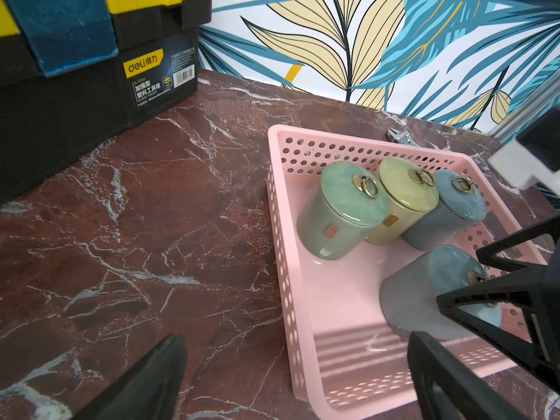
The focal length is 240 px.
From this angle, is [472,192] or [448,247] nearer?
[448,247]

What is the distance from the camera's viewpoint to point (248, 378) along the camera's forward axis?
20.9cm

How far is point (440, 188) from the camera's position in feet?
0.93

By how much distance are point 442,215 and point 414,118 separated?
38.6 centimetres

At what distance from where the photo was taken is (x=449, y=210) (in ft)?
0.91

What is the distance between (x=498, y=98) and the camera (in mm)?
603

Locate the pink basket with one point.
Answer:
(280,233)

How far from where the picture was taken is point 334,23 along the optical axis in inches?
16.87

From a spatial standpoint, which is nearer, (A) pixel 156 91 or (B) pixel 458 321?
(B) pixel 458 321

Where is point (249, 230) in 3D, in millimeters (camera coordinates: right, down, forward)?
(-35, 23, 286)

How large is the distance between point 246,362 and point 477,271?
23.3 centimetres

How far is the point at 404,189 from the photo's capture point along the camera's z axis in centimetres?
25.7

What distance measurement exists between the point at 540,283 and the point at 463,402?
4.54 inches

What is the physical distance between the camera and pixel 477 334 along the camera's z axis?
0.553ft

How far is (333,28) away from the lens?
0.43 meters

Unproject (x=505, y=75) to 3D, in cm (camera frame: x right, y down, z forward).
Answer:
(56.7, -31.7, 54.9)

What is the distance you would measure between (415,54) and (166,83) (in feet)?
1.64

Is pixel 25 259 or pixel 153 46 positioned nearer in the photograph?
pixel 25 259
